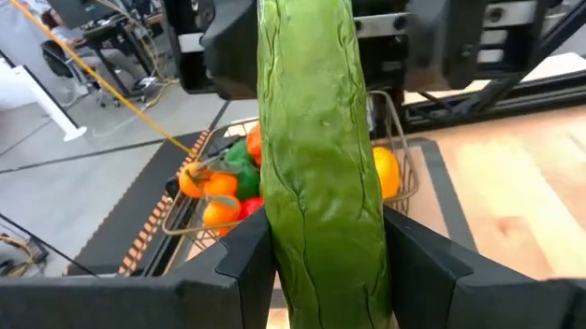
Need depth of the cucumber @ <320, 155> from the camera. 3.1 inches
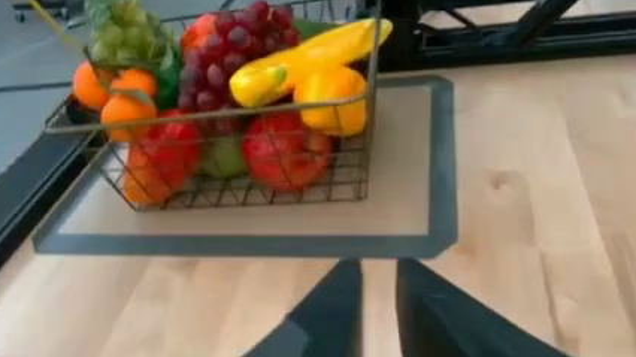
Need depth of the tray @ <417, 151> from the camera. 19.0 inches
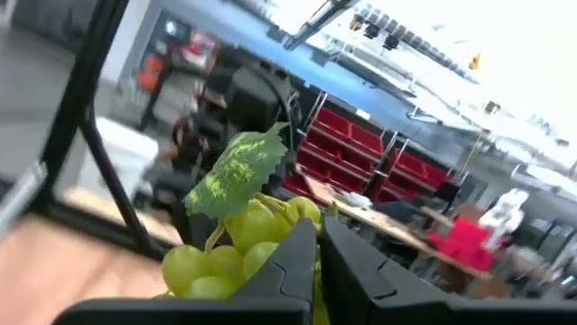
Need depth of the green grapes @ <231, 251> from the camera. 5.1 inches
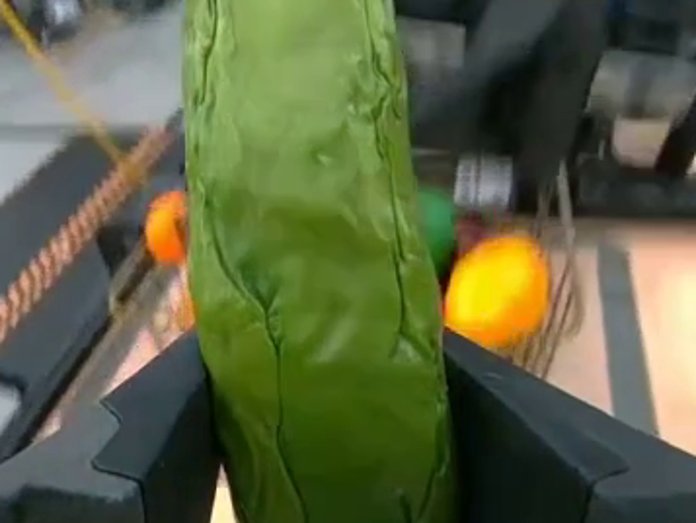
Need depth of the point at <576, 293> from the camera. 21.1 inches
